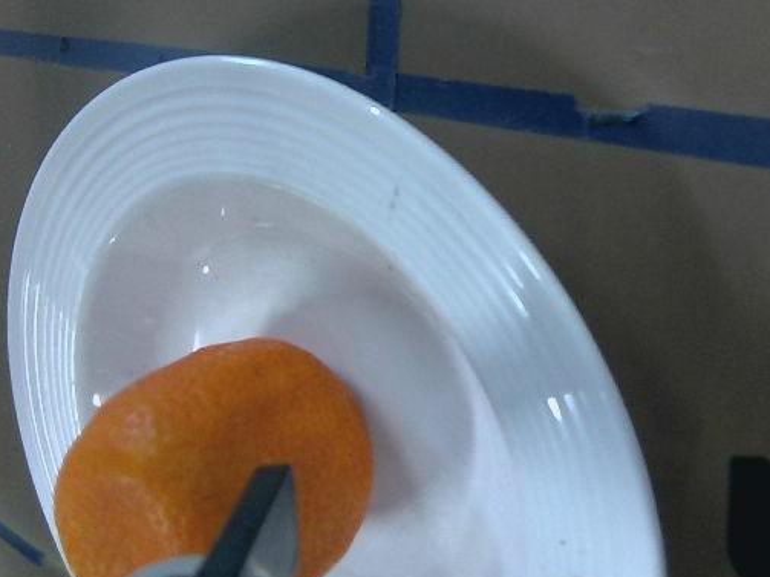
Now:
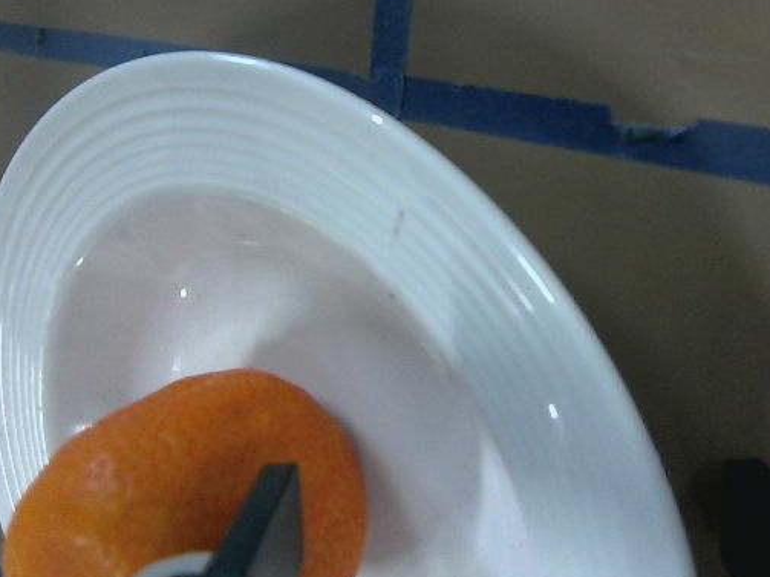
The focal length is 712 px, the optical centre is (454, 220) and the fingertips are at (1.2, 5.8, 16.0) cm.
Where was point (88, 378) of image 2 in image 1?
[115, 355]
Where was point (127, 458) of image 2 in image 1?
[164, 409]
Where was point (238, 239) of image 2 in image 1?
[253, 221]
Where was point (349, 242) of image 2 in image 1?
[352, 218]
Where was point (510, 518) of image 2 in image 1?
[500, 461]
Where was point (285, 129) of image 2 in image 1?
[293, 121]
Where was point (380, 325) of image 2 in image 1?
[381, 294]
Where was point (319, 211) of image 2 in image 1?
[324, 192]
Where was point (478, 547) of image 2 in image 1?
[472, 490]
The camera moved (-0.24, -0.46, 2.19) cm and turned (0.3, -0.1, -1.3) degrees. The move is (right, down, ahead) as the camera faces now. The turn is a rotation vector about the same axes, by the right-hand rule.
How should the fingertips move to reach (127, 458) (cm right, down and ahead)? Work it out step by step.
Match in image 1: (164, 409)
Lens distortion: small
With the camera's turn undone = (164, 409) rotated by (-0.3, 0.1, 1.3) degrees = (161, 406)
Parallax in y = 406 - 458 = -52 px
Pixels from centre = 406 - 220 = 186 px
Depth = (focal length * move down - pixels from centre * move ahead) / parallax = (712 * (-0.46) - 186 * 2.19) / (-52) = (-327.52 - 407.34) / (-52) = -734.86 / (-52) = 14.1 cm
Right of the camera = (x - centre x) * depth / focal length = (127 - 454) * 14.1 / 712 = -6.5 cm
Down from the camera = (y - centre y) * depth / focal length = (458 - 220) * 14.1 / 712 = 4.7 cm
From the fingertips = (right, down, depth) - fingertips = (-6.5, 4.7, 14.1) - (1.2, 5.8, 16.0) = (-7.7, -1.1, -1.9) cm
Is that point where the fingertips would close? no
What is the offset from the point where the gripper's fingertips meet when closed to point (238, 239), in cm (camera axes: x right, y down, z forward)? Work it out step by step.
Match in image 1: (253, 221)
Lens distortion: small
With the camera's turn undone = (253, 221) rotated by (-0.3, 0.1, 1.3) degrees = (254, 220)
Parallax in y = 220 - 239 = -19 px
Pixels from centre = 220 - 220 = 0 px
Depth = (focal length * move down - pixels from centre * move ahead) / parallax = (712 * (-0.46) - 0 * 2.19) / (-19) = (-327.52 - 0) / (-19) = -327.52 / (-19) = 17.2 cm
Right of the camera = (x - centre x) * depth / focal length = (238 - 454) * 17.2 / 712 = -5.2 cm
Down from the camera = (y - centre y) * depth / focal length = (239 - 220) * 17.2 / 712 = 0.5 cm
From the fingertips = (right, down, depth) - fingertips = (-5.2, 0.5, 17.2) - (1.2, 5.8, 16.0) = (-6.4, -5.3, 1.2) cm
Is that point where the fingertips would close? no
